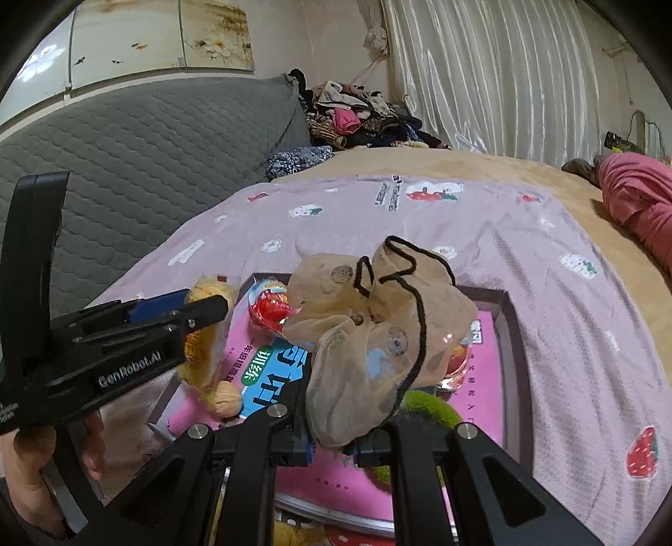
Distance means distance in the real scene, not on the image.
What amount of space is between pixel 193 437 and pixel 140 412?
23.5 centimetres

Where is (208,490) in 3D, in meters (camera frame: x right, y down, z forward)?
(-0.034, 0.053, 0.048)

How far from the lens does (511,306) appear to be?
0.685 ft

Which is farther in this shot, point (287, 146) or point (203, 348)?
point (287, 146)

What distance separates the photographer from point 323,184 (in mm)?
678

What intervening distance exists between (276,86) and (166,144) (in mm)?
908

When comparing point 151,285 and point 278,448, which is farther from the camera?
point 151,285

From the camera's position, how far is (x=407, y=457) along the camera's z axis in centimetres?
5.6

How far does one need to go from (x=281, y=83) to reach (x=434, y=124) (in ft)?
4.29

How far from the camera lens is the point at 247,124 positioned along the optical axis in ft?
3.01

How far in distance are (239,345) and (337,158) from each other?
1155mm

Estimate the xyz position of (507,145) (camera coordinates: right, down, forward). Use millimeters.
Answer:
(1546, -1315, 1625)

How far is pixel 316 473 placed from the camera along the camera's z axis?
155 mm

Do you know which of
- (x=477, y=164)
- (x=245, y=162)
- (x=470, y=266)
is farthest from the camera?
(x=245, y=162)

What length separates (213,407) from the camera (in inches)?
7.47

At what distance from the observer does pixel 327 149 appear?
3.899 feet

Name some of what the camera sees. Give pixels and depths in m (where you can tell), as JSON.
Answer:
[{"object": "sheer beige scrunchie", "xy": [378, 332], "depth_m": 0.083}, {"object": "small wrapped snack", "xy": [294, 529]}, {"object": "walnut", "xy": [224, 403], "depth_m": 0.188}, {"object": "green hair tie", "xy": [432, 409]}, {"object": "tray", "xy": [510, 336], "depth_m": 0.199}]

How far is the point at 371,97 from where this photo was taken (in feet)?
4.96
